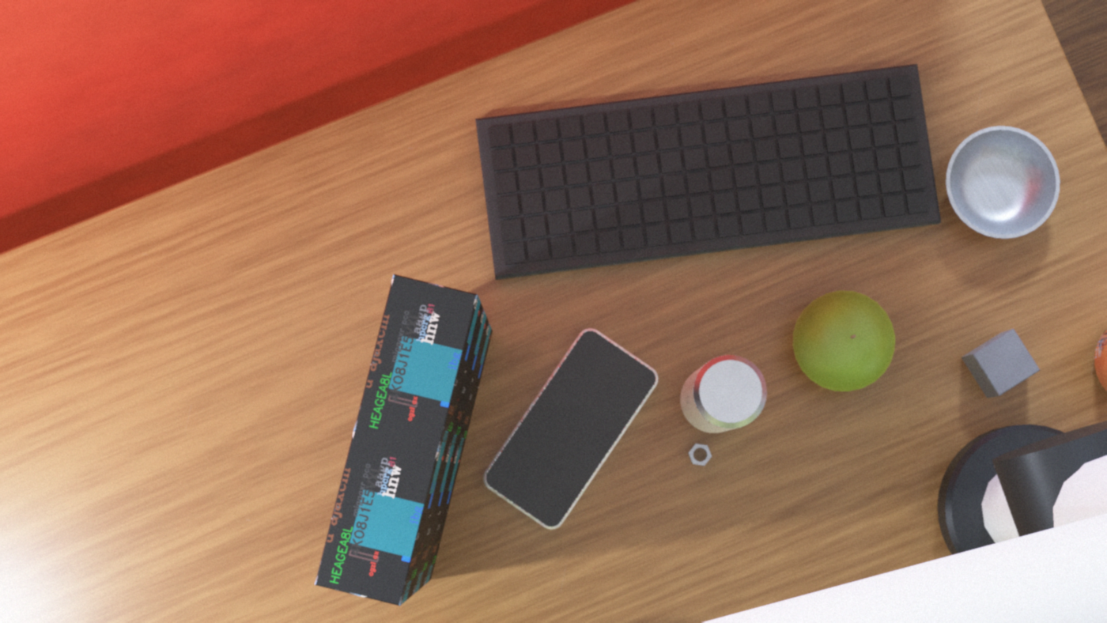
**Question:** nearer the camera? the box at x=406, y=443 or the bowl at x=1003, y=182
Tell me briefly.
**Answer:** The nearer one is the box.

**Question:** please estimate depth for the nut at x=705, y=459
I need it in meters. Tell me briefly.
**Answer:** Close to 1.35 m.

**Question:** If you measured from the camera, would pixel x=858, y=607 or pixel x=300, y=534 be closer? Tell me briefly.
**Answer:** Pixel x=858, y=607, I think.

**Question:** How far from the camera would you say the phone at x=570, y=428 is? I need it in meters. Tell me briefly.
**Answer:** The phone at x=570, y=428 sits about 1.35 m away.

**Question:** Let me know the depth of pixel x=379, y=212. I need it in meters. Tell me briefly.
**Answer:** The depth is 1.37 m.

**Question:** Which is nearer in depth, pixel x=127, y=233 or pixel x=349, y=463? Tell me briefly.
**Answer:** That's pixel x=349, y=463.

